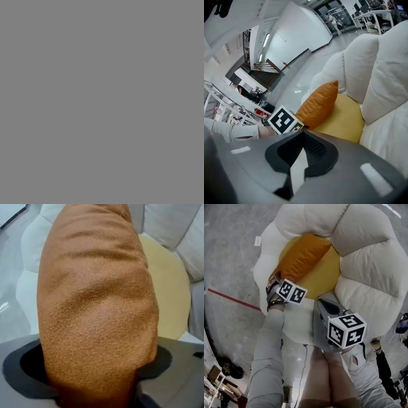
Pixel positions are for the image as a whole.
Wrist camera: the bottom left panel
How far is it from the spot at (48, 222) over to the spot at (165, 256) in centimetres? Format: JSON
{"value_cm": 35.4}
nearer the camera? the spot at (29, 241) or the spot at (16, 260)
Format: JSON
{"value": "spot at (29, 241)"}
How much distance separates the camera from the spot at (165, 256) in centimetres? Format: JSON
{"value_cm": 18.9}
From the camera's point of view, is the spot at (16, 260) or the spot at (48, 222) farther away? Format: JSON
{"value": "spot at (16, 260)"}
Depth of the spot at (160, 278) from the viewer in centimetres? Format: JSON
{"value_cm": 17.5}
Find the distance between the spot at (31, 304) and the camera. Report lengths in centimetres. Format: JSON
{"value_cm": 23.4}
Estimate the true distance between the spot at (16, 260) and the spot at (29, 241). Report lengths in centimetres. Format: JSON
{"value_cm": 76.2}
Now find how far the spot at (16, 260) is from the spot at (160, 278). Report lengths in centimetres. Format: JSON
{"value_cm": 113.7}
